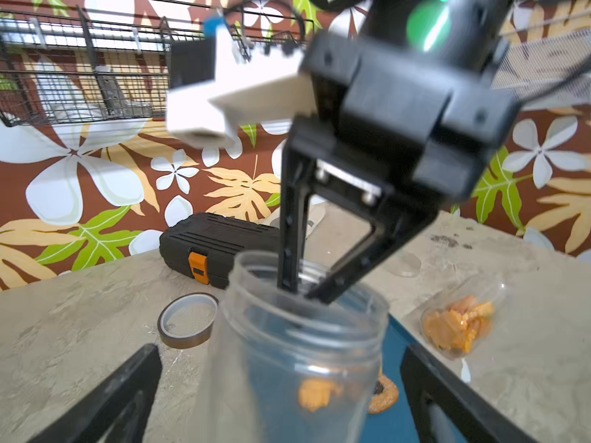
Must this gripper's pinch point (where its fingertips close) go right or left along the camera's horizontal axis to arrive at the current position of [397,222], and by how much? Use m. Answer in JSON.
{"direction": "right", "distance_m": 0.044}

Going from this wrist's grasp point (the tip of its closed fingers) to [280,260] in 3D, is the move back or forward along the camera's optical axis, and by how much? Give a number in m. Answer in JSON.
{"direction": "forward", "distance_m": 0.022}

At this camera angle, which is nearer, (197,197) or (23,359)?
(23,359)

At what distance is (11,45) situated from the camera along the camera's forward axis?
0.342 meters

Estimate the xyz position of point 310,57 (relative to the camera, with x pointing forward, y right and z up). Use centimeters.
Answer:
(7.6, 0.4, 4.7)

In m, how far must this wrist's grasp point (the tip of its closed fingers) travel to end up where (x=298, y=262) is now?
0.039

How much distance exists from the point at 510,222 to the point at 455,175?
0.792m

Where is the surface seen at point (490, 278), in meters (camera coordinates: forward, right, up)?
(0.476, 0.354, -0.098)

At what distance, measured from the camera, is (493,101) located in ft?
0.224

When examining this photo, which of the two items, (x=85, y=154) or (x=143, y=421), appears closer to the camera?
(x=143, y=421)

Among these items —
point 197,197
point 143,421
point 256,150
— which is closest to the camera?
point 143,421

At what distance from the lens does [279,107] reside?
0.126 m

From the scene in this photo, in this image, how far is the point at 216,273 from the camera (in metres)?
0.422

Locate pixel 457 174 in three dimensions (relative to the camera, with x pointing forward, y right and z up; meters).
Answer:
(0.077, 0.048, 0.013)

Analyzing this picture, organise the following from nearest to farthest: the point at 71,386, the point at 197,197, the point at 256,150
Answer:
the point at 71,386 < the point at 197,197 < the point at 256,150

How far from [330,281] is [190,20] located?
56.5 centimetres

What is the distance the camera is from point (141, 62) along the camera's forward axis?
0.439 metres

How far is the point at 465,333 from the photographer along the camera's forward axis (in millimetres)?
326

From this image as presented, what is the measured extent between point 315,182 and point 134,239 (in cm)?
57.6

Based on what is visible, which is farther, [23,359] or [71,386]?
[23,359]

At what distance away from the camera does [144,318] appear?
0.383 metres

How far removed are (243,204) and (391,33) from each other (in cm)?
60.2

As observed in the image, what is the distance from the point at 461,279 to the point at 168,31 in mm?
686

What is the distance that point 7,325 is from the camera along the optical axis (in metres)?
0.362

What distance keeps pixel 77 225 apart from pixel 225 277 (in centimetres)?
33.5

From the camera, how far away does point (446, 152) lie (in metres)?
0.077

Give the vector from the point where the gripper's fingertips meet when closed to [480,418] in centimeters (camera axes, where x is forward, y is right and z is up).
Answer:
(-3.1, 5.1, 0.4)
